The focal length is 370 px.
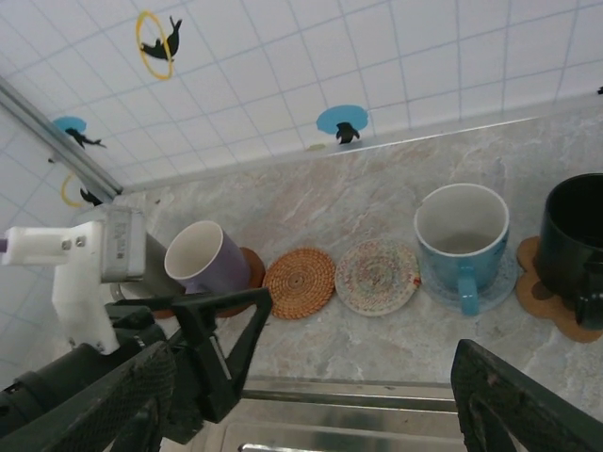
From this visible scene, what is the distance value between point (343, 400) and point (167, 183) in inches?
23.09

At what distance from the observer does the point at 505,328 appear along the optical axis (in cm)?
37.0

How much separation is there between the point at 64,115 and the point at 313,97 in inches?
19.43

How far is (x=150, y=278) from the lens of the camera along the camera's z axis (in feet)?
1.647

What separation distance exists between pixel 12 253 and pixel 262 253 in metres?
0.377

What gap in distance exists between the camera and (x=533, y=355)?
34.7 centimetres

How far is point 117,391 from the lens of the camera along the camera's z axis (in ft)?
0.226

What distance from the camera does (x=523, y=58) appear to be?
50.0 centimetres

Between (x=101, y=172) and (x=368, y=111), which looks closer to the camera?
(x=368, y=111)

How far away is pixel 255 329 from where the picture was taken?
243mm

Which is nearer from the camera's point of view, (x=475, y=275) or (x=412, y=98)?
(x=475, y=275)

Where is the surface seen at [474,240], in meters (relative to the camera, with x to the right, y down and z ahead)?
(0.185, 0.015, 0.402)

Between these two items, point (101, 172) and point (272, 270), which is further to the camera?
point (101, 172)

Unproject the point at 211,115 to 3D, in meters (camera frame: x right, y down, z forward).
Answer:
(-0.168, -0.200, 0.661)

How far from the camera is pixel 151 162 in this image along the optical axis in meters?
0.788

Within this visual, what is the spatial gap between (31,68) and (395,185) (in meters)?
0.649

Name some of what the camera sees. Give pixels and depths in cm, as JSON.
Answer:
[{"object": "tray", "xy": [377, 390], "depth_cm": 37.5}]

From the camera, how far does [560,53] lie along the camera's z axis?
48.7 centimetres
